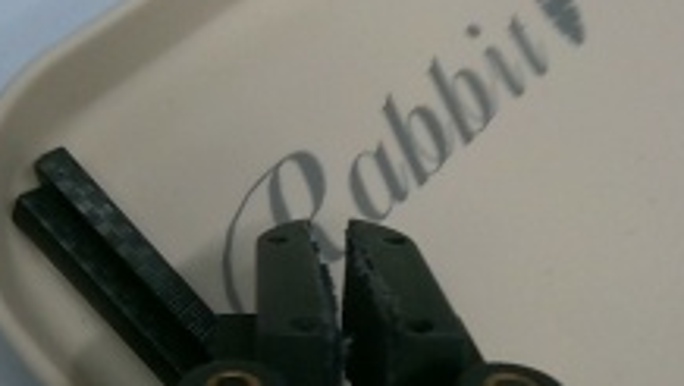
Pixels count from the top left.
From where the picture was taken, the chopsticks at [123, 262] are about 11.1 cm away.
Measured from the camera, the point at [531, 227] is 13.5 cm away.
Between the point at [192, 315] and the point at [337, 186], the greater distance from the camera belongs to the point at [337, 186].
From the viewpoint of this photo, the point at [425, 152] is 13.6 cm away.
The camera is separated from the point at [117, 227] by 11.4 cm.
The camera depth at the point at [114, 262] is 11.2 cm.
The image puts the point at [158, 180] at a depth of 12.2 cm.
